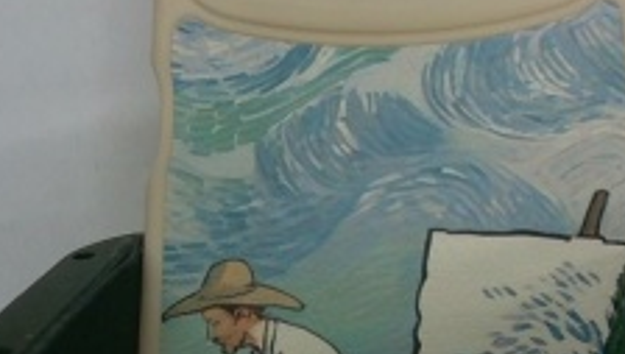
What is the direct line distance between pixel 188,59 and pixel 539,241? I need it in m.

0.055 m

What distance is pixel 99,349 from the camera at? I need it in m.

0.075 m

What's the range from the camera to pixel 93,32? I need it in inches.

5.2 in

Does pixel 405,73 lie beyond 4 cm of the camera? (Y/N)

Y

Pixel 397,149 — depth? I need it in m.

0.083 m

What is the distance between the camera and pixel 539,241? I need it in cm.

7.8 cm

